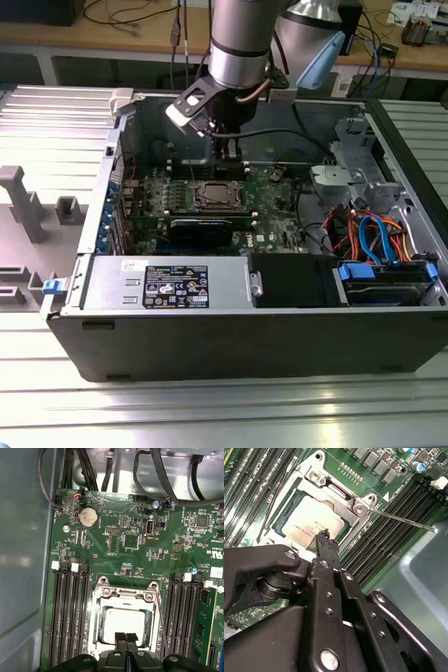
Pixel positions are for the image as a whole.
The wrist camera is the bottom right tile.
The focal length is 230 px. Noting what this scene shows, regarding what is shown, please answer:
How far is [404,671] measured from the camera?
0.247 ft

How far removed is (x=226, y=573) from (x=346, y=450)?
0.141 m

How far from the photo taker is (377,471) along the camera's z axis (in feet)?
0.593

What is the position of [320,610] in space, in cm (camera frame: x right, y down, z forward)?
(-0.6, 1.8, 8.2)

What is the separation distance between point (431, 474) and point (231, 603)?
168mm

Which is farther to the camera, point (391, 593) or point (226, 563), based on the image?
point (391, 593)

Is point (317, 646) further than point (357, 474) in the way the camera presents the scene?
No

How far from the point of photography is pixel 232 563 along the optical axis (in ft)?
0.268

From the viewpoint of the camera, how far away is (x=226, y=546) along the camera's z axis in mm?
189

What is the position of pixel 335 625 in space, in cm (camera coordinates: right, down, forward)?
(0.0, 2.3, 7.9)

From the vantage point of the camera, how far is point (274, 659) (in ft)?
0.200

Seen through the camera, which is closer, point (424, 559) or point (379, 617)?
point (379, 617)

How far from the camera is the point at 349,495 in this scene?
190mm

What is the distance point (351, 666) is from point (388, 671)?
0.037 ft

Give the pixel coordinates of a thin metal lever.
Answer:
(405,520)

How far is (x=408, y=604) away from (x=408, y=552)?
0.056 meters

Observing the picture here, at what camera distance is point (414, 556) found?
0.225 m

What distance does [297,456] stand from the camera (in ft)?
0.556
